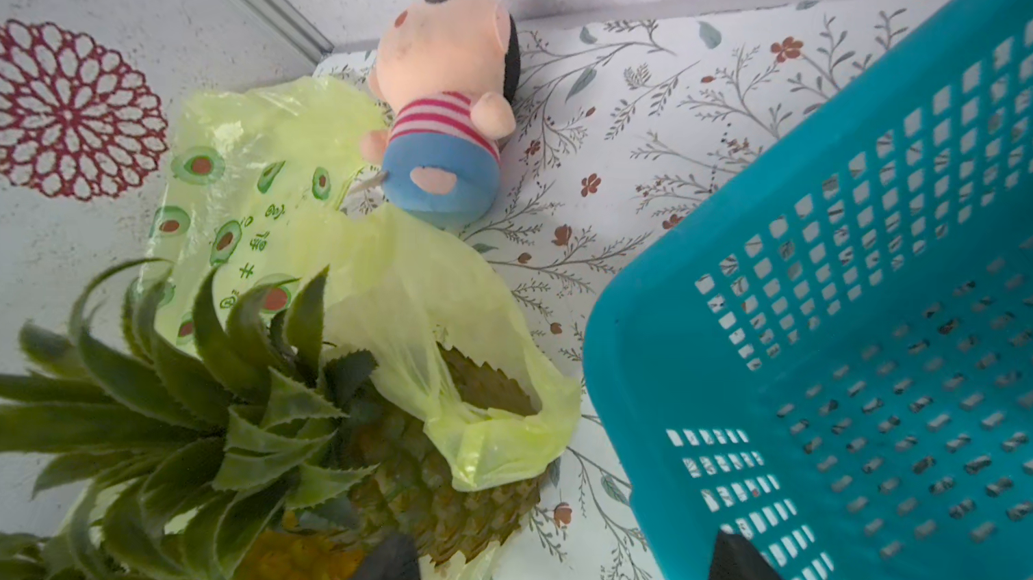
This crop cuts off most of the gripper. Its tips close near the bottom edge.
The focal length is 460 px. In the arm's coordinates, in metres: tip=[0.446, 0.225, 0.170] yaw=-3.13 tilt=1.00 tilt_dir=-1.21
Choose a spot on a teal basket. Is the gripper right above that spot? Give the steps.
Teal basket: pixel (909, 396)
Where the gripper would land: (647, 557)
Error right in the picture ~ 0.090 m
Error up in the picture ~ 0.059 m
Picture right, in the arm's axes = (cos(yaw), sin(yaw)) = (cos(-3.13), sin(-3.13)) = (-1.000, -0.012)
Picture up, in the arm's axes = (-sin(yaw), cos(yaw)) = (0.012, -1.000)
Move = error right * picture right + error up * picture up = 0.090 * (-1.000, -0.012) + 0.059 * (0.012, -1.000) = (-0.089, -0.060) m
Target = tip + move = (0.446, 0.225) + (-0.089, -0.060) = (0.357, 0.165) m
Distance to move = sqrt((-0.089)**2 + (-0.060)**2) = 0.107 m
Lined up (within 0.02 m)? 0.107 >= 0.02, so no
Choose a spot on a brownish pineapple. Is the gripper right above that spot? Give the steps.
Brownish pineapple: pixel (440, 503)
Where the gripper would land: (647, 557)
Error right in the picture ~ -0.096 m
Error up in the picture ~ 0.016 m
Picture right, in the arm's axes = (cos(yaw), sin(yaw)) = (cos(-3.13), sin(-3.13)) = (-1.000, -0.012)
Picture up, in the arm's axes = (-sin(yaw), cos(yaw)) = (0.012, -1.000)
Move = error right * picture right + error up * picture up = -0.096 * (-1.000, -0.012) + 0.016 * (0.012, -1.000) = (0.096, -0.015) m
Target = tip + move = (0.446, 0.225) + (0.096, -0.015) = (0.542, 0.210) m
Distance to move = sqrt(0.096**2 + (-0.015)**2) = 0.097 m
Lined up (within 0.02 m)? 0.097 >= 0.02, so no
